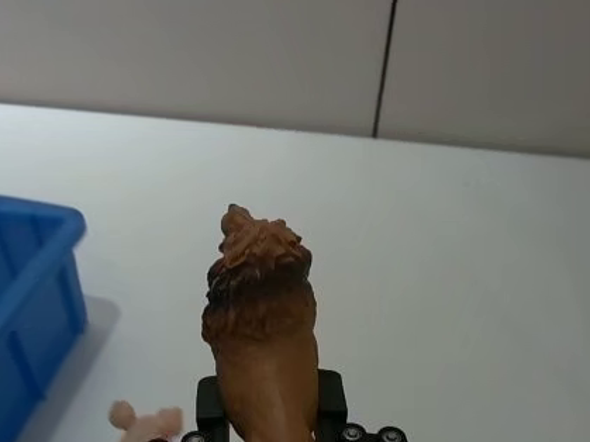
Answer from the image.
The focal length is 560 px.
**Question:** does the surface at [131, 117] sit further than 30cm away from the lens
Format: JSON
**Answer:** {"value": true}

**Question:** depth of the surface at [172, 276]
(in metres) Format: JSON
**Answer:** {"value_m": 0.357}

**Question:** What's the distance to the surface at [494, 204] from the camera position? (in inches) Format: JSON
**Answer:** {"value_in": 17.5}

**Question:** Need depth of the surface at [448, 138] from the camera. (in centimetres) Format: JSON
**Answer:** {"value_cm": 52.2}

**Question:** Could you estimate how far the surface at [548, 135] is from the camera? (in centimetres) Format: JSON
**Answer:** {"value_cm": 50.8}

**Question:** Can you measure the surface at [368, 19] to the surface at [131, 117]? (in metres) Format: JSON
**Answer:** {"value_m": 0.235}

